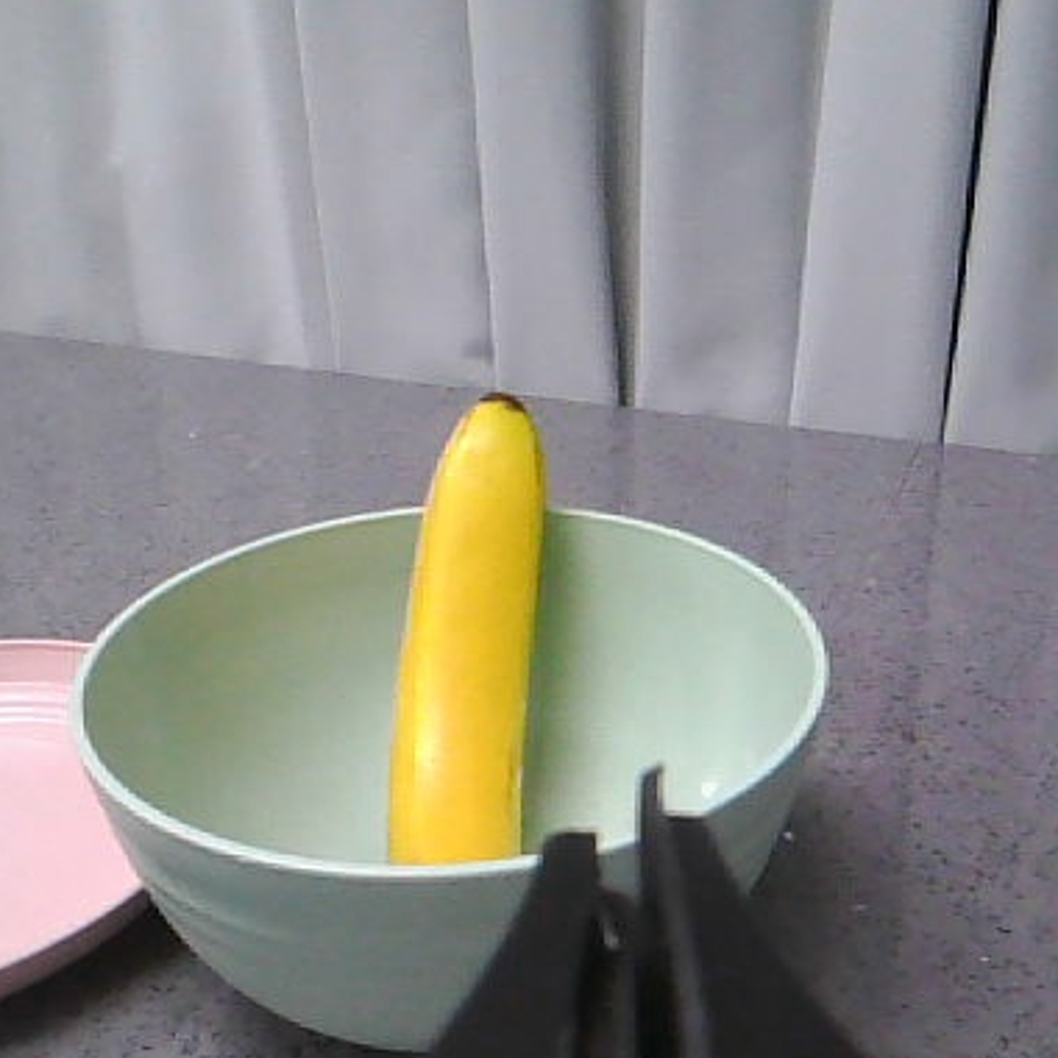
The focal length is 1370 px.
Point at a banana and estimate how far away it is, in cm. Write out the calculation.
Location: (474, 588)
Opposite edges: (406, 624), (534, 634)
Size in pixels = √((534 − 406)² + (634 − 624)²) = 128 px
Real size ≈ 3.9 cm
Distance = focal length × real size / size in pixels = 1370 × 3.9 / 128 = 41.7 cm
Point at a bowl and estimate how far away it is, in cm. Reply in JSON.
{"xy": [232, 700], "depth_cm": 42.2}
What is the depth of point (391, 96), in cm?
82.8
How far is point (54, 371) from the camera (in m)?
0.922
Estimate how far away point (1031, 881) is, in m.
0.436
